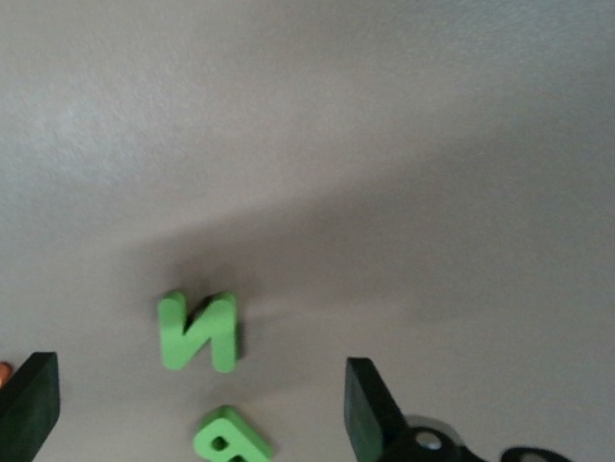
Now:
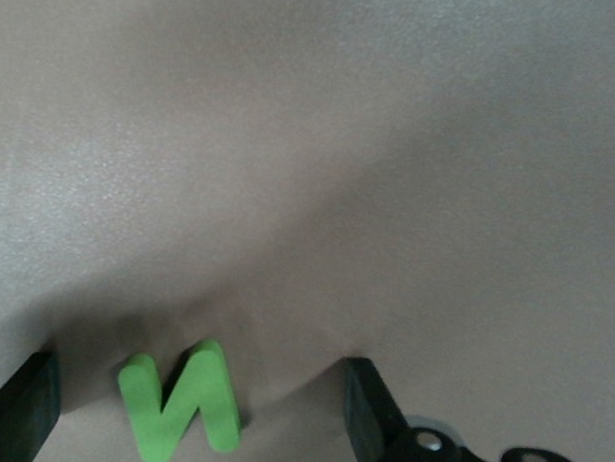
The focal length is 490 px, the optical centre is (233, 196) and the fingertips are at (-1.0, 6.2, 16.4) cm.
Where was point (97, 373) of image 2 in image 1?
[142, 296]
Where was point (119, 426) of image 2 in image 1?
[150, 337]
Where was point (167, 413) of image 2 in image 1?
[187, 336]
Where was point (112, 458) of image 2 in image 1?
[141, 358]
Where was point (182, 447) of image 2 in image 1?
[192, 362]
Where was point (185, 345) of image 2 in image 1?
[210, 292]
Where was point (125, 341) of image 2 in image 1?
[167, 278]
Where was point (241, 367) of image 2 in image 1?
[247, 318]
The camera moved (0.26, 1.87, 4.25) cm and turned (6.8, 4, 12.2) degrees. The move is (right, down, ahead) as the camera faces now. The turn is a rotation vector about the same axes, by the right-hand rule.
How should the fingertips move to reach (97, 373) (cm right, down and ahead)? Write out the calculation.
In image 1: (142, 296)
Lens distortion: small
Corrected for the turn = (142, 296) rotated by (-6.8, -4, -12.2) degrees = (133, 382)
Disparity in x = 133 - 97 = 36 px
Pixels from centre = 133 - 233 = -100 px
Depth = (focal length * move right - pixels from centre * move ahead) / disparity = (490 * 0.26 - (-100) * 4.25) / 36 = (127.4 - (-425)) / 36 = 552.4 / 36 = 15.3 cm
Right of the camera = (x - centre x) * depth / focal length = (97 - 233) * 15.3 / 490 = -4.2 cm
Down from the camera = (y - centre y) * depth / focal length = (373 - 196) * 15.3 / 490 = 5.5 cm
From the fingertips = (right, down, depth) - fingertips = (-4.2, 5.5, 15.3) - (-1.0, 6.2, 16.4) = (-3.2, -0.7, -1.1) cm
Would the fingertips close on that exact spot? maybe
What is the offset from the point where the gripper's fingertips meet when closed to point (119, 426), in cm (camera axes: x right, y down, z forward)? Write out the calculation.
In image 1: (150, 337)
Lens distortion: small
Corrected for the turn = (150, 337) rotated by (-6.8, -4, -12.2) degrees = (150, 424)
Disparity in x = 150 - 119 = 31 px
Pixels from centre = 150 - 233 = -83 px
Depth = (focal length * move right - pixels from centre * move ahead) / disparity = (490 * 0.26 - (-83) * 4.25) / 31 = (127.4 - (-352.75)) / 31 = 480.15 / 31 = 15.5 cm
Right of the camera = (x - centre x) * depth / focal length = (119 - 233) * 15.5 / 490 = -3.6 cm
Down from the camera = (y - centre y) * depth / focal length = (426 - 196) * 15.5 / 490 = 7.3 cm
From the fingertips = (right, down, depth) - fingertips = (-3.6, 7.3, 15.5) - (-1.0, 6.2, 16.4) = (-2.6, 1.1, -0.9) cm
Would the fingertips close on that exact spot? maybe
